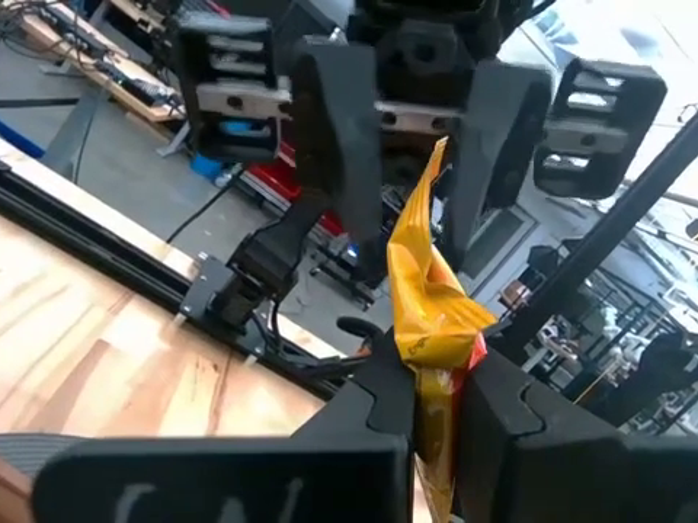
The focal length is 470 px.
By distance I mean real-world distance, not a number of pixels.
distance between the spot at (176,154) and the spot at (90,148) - 1.15 metres
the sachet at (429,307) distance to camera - 0.09 metres
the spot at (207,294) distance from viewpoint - 0.68 metres
